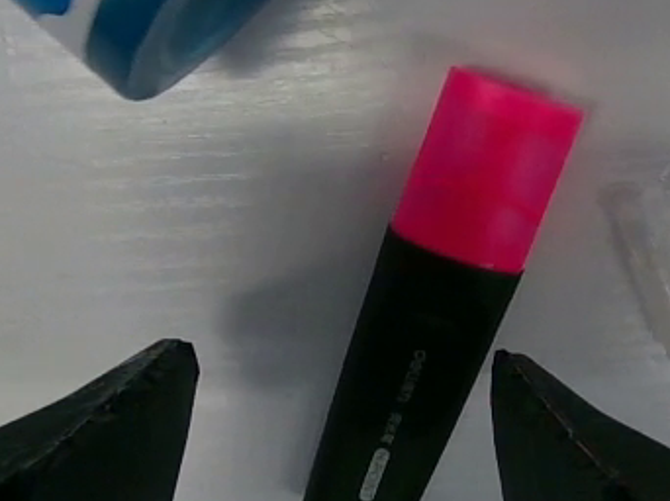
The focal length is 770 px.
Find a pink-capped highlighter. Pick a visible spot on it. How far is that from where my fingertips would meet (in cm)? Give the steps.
Where the fingertips would meet: pixel (336, 365), depth: about 14.9 cm
Pink-capped highlighter: pixel (496, 145), depth: about 13.5 cm
Forward = object depth - fingertip depth = 13.5 - 14.9 = -1.4 cm
Right of the fingertips: about 2.9 cm
Down from the fingertips: about -4.0 cm
Total distance = sqrt(forward^2 + right^2 + down^2) = sqrt((-1.4)^2 + 2.9^2 + (-4.0)^2) = 5.1 cm
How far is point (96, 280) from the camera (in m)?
0.166
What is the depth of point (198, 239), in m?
0.161
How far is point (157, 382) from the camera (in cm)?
13.0
